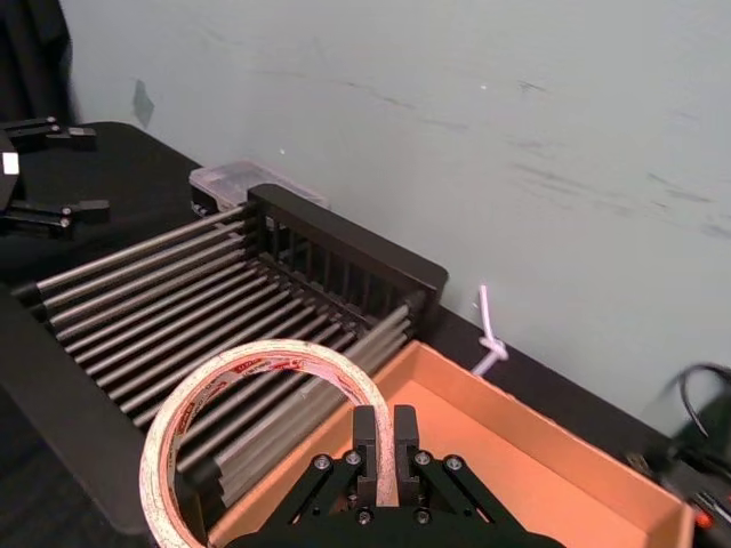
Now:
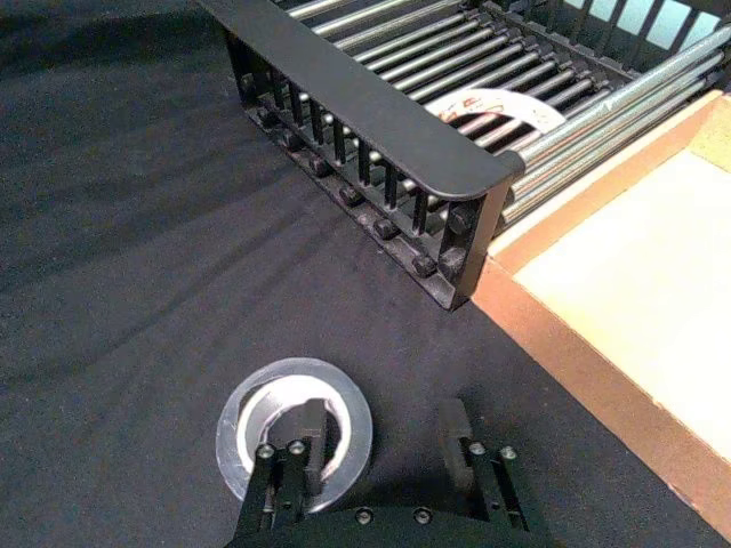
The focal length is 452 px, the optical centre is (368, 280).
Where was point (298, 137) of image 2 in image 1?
hidden
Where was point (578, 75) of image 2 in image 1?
[331, 319]
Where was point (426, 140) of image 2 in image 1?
[124, 464]
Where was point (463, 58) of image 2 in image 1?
[240, 306]
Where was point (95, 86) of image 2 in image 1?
out of view
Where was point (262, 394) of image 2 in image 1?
out of view
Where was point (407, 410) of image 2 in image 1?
out of view
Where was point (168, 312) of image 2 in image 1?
out of view
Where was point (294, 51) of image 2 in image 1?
[29, 366]
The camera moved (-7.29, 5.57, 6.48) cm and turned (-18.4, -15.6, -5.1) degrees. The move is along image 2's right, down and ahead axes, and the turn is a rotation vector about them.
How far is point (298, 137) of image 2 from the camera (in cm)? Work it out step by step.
Same point in image 1: hidden, so can't triangulate
Depth by eye: about 28.6 cm
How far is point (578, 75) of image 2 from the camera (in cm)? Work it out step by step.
Same point in image 1: (331, 319)
Lens distortion: small
Corrected for the turn = (331, 319) rotated by (18.4, 15.6, 5.1) degrees = (460, 173)
Parallax in x = 460 - 578 = -118 px
Pixels from centre = 460 - 368 = 92 px
Depth = (focal length * move right - pixels from centre * move ahead) / parallax = (452 * (-7.29) - 92 * 6.48) / (-118) = (-3295.08 - 596.16) / (-118) = -3891.24 / (-118) = 33.0 cm
